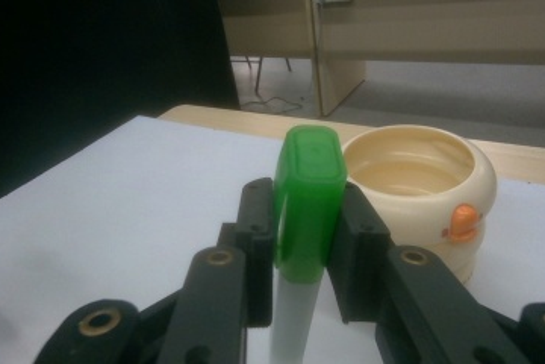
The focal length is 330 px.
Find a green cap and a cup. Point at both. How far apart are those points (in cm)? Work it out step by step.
Green cap: pixel (305, 220), depth ≈ 8.6 cm
Cup: pixel (423, 173), depth ≈ 24.2 cm
Difference across the image ≈ 10.7 cm
Depth difference = 24.2 - 8.6 = 15.6 cm
Distance = √(difference across the image² + depth difference²) = √(10.7² + 15.6²) = 18.9 cm
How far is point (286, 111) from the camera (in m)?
1.96
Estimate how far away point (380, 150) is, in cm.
24.1
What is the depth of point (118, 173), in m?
0.46
